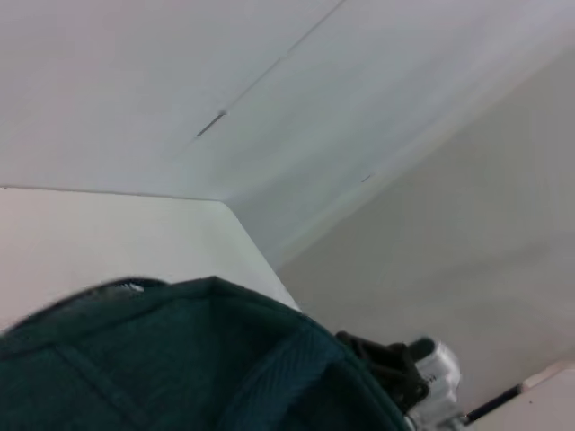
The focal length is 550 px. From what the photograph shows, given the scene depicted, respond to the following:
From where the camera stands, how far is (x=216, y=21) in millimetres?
432

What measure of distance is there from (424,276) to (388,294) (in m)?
0.117

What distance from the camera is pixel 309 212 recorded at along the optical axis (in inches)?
49.44

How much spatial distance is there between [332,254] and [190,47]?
4.153 ft

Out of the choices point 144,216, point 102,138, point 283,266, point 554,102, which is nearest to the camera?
point 102,138

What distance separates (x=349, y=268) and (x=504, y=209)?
0.464 m

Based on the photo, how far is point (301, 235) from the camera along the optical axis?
1.450m

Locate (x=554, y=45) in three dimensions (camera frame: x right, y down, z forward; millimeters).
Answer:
(639, -406, 1292)

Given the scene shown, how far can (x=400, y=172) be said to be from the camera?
5.080 ft

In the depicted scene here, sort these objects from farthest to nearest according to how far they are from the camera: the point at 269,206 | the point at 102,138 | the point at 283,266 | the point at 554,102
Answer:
the point at 283,266 > the point at 554,102 > the point at 269,206 > the point at 102,138

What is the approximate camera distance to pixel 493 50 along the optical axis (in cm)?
99.3

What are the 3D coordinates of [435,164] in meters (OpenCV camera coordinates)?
(0.440, -0.154, 1.574)

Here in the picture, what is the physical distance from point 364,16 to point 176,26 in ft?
0.800

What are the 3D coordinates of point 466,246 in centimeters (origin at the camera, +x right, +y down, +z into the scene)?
(52.5, 8.0, 156.2)

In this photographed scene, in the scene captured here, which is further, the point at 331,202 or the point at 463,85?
the point at 331,202

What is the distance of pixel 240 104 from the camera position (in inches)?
22.89

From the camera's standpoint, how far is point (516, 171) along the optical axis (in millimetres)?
1517

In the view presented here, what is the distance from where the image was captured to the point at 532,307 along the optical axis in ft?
5.022

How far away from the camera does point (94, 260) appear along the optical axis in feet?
1.647

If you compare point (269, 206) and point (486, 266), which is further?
point (486, 266)

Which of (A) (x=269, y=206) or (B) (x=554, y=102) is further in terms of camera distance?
(B) (x=554, y=102)

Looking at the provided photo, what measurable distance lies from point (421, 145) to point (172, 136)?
93.8cm

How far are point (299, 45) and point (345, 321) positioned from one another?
1229mm
